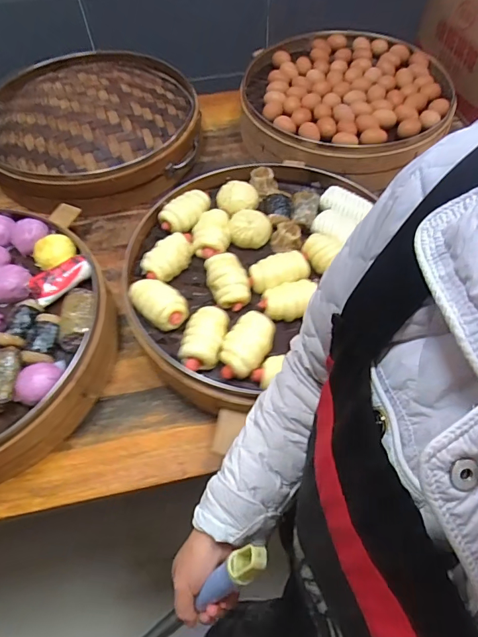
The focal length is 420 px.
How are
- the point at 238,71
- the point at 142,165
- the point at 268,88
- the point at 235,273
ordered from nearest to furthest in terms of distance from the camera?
the point at 235,273
the point at 142,165
the point at 268,88
the point at 238,71

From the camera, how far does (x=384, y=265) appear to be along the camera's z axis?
0.221 meters

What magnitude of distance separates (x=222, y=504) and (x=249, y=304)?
35.1 centimetres

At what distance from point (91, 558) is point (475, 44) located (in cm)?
189.4

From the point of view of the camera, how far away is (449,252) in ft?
0.565

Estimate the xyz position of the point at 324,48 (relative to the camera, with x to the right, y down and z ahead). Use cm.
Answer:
(24.6, -77.6, 119.9)

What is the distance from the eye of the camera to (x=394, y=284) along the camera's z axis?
220mm

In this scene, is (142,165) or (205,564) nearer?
(205,564)

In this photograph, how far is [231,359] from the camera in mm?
625

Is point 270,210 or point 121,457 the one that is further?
point 270,210

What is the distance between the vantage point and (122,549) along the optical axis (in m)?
1.454

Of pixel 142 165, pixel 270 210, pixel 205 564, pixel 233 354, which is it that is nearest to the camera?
pixel 205 564

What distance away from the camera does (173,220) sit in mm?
802

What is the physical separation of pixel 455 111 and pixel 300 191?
0.455m

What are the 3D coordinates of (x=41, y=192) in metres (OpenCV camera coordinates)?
(-0.433, -0.277, 0.916)

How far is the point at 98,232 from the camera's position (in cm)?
92.5

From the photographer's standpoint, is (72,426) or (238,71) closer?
(72,426)

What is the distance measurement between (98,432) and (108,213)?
528 mm

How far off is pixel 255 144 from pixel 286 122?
10.4 cm

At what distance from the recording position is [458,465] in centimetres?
15.2

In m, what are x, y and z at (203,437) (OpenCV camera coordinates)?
(-0.056, 0.189, 0.665)

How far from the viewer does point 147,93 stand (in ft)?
3.360

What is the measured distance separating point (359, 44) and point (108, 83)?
729mm
